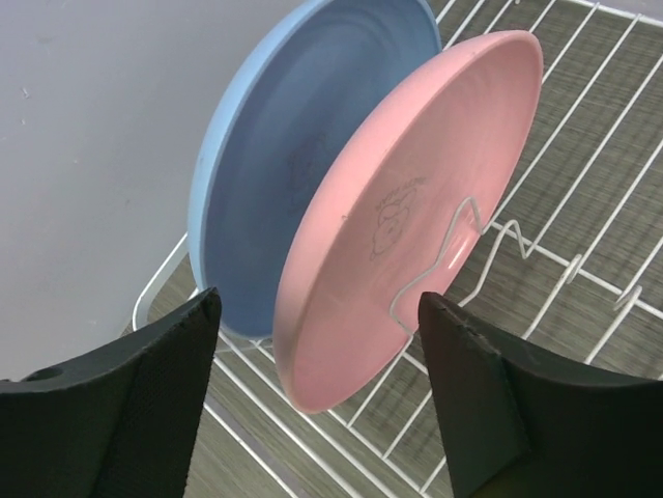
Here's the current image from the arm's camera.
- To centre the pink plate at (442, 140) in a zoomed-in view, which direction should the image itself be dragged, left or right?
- Left.
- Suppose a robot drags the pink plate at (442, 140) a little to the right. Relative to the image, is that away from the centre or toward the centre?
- Away from the centre.
